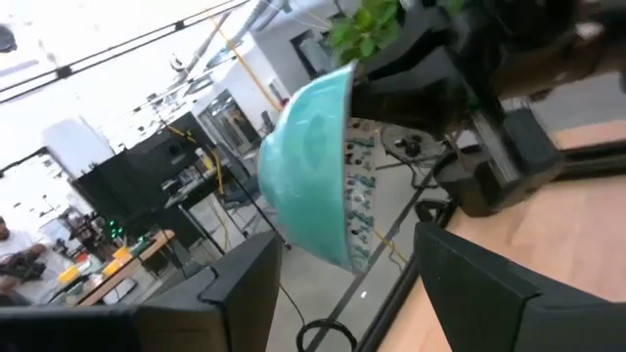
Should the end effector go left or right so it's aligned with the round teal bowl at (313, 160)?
left

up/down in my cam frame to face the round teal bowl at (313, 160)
up

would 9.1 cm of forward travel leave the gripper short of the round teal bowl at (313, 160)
no

